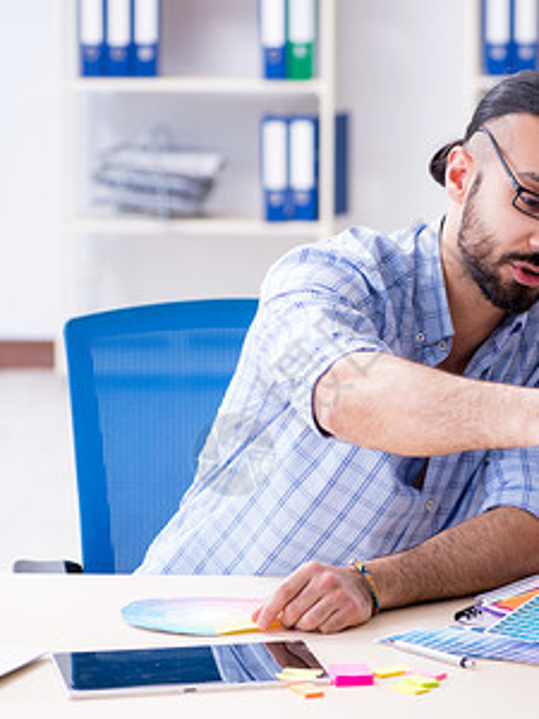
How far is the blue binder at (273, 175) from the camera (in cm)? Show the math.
Edges: (273, 115), (275, 222)
Real size ≈ 26.8 cm
Size in pixels = sqrt((275 - 273)^2 + (222 - 115)^2) = 107 px
Focal length ≈ 2470 px
Depth = focal length * real size / size in pixels = 2470 * 26.8 / 107 = 618.7 cm
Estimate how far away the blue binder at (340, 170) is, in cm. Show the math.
Edges: (342, 110), (341, 216)
Real size ≈ 27.8 cm
Size in pixels = sqrt((342 - 341)^2 + (216 - 110)^2) = 106 px
Depth = focal length * real size / size in pixels = 2470 * 27.8 / 106 = 647.8 cm
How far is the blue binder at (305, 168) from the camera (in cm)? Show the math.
Edges: (304, 116), (303, 220)
Real size ≈ 26.2 cm
Size in pixels = sqrt((304 - 303)^2 + (220 - 116)^2) = 104 px
Depth = focal length * real size / size in pixels = 2470 * 26.2 / 104 = 622.2 cm
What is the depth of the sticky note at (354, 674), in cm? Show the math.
Edges: (329, 676), (374, 675)
Real size ≈ 3.8 cm
Size in pixels = sqrt((374 - 329)^2 + (676 - 675)^2) = 45 px
Depth = focal length * real size / size in pixels = 2470 * 3.8 / 45 = 208.6 cm
